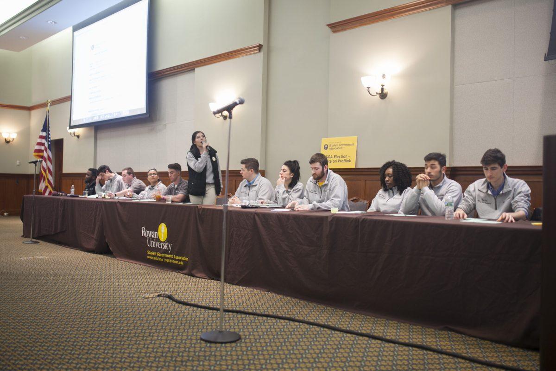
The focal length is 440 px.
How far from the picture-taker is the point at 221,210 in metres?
3.55

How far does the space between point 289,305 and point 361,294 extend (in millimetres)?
513

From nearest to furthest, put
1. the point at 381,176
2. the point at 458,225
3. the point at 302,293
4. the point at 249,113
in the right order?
the point at 458,225 < the point at 302,293 < the point at 381,176 < the point at 249,113

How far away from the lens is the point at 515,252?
2.16m

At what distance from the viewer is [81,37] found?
9328mm

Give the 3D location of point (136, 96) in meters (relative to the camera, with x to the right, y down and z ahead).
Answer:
(-2.59, -1.63, 7.97)

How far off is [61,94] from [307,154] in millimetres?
7592

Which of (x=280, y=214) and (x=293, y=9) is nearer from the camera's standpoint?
(x=280, y=214)

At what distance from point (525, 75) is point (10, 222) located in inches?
388

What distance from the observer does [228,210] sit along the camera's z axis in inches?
140

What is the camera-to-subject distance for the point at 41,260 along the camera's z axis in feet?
15.4

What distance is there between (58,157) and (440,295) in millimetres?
11212

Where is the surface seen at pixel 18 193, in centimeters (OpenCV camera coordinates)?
(-690, 20, 1159)

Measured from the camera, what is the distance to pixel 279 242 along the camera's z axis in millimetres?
3180

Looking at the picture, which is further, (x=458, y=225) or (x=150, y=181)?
(x=150, y=181)

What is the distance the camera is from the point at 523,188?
3012mm

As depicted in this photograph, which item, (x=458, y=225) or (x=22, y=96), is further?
(x=22, y=96)

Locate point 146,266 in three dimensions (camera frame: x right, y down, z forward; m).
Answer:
(-1.32, 0.81, 4.36)

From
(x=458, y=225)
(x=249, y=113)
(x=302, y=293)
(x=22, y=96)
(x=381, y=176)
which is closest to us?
(x=458, y=225)

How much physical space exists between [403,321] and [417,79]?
3.02 meters

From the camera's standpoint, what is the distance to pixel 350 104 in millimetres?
5234

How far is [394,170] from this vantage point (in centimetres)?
360

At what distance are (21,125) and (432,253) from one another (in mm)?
12271
